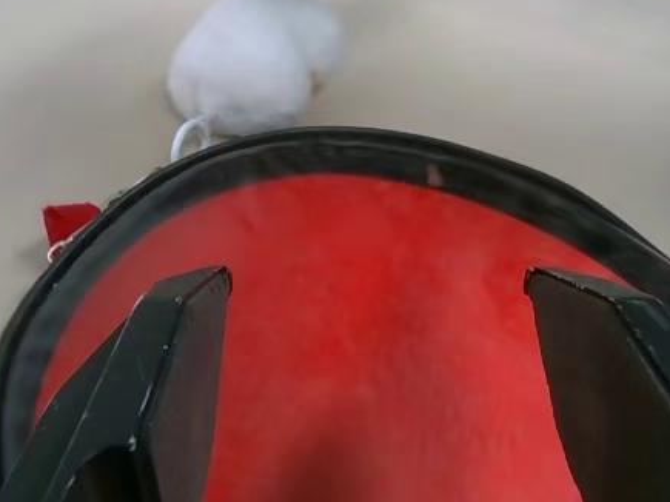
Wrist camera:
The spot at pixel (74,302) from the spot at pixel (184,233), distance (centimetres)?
Straight line: 3.8 centimetres.

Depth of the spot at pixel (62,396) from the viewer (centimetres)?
Around 6.6 centimetres.

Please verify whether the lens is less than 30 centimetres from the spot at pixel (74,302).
yes

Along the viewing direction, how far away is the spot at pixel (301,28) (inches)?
I'd say 9.3 inches.

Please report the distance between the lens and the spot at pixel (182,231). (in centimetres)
Maybe 18.6 centimetres.

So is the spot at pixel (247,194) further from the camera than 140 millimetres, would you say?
yes

